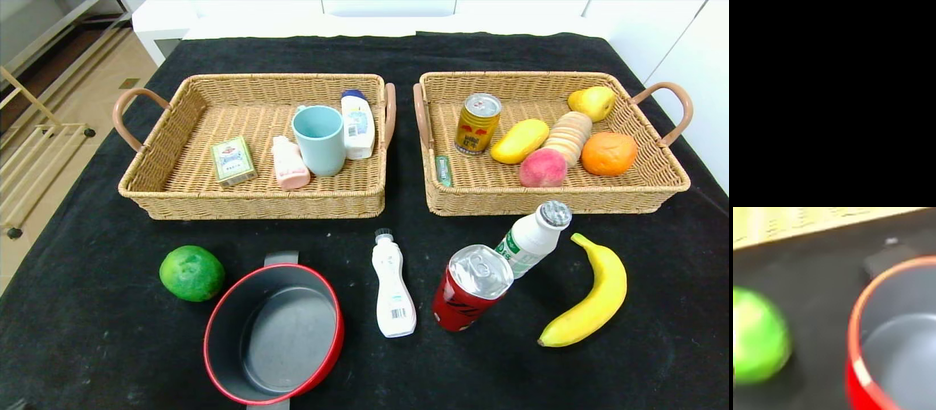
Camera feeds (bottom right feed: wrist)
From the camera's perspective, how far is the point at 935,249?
0.44 metres

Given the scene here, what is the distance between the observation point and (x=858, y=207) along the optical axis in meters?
0.43

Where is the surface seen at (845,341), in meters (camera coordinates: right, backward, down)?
(0.010, -0.371, 0.028)

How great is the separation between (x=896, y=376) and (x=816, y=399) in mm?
67

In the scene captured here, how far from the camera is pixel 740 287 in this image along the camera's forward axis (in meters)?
0.39

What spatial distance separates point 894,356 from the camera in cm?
36.7

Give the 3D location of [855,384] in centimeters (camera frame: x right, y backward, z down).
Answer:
(1.4, -29.9, 5.1)

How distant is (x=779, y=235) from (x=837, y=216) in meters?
0.06

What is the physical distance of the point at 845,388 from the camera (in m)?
0.35

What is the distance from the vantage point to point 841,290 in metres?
0.40

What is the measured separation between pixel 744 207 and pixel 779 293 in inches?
2.92

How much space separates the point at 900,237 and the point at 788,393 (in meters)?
0.20

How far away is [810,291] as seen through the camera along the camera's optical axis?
39.7cm

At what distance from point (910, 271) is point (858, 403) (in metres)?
0.11

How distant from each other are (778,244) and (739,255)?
0.122 ft

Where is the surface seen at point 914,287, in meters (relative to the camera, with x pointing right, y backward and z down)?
(0.064, -0.359, -0.016)

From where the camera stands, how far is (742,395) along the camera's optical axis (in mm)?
336

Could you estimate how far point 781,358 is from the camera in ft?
1.05
